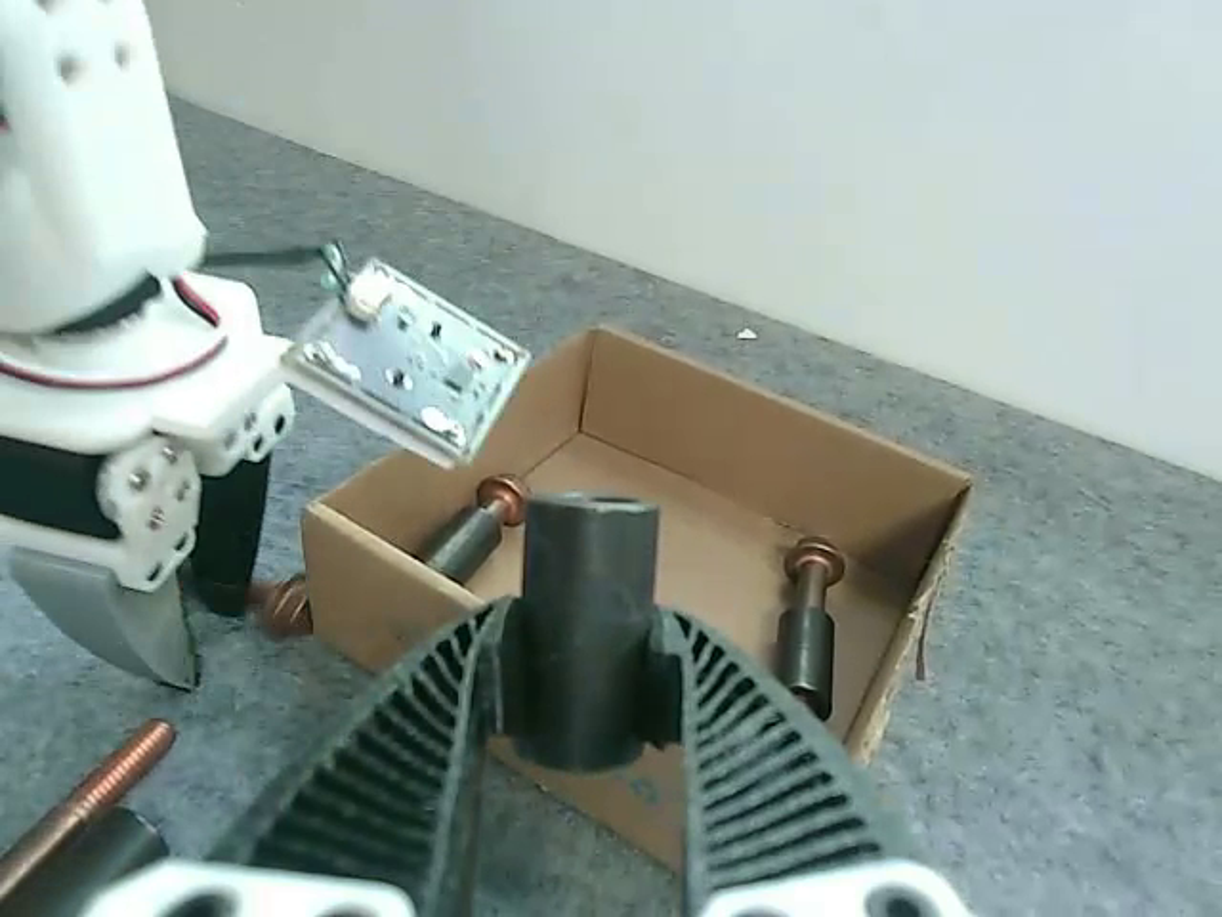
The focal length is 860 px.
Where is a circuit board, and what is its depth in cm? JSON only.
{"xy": [405, 356], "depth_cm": 17.1}
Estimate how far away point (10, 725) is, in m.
0.226
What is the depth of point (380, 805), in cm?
8.5
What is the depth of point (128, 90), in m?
0.151
